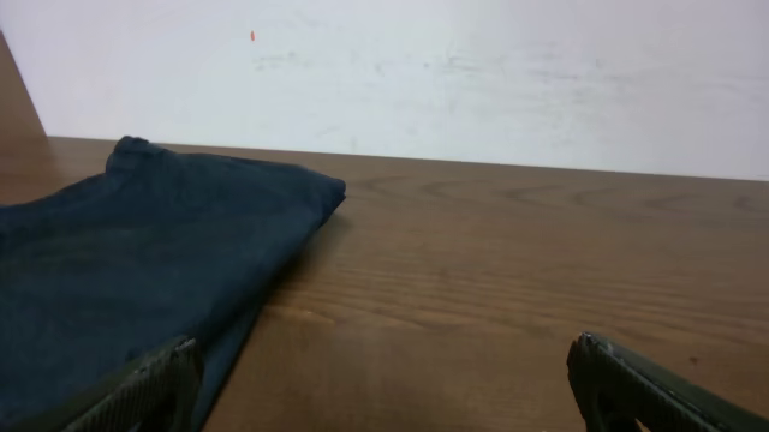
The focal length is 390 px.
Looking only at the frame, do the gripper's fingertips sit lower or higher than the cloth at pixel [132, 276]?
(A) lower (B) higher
(A)
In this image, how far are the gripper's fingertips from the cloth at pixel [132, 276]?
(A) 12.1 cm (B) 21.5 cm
(B)
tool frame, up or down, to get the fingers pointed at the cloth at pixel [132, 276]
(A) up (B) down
(B)
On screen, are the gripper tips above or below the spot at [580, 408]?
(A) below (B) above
(B)
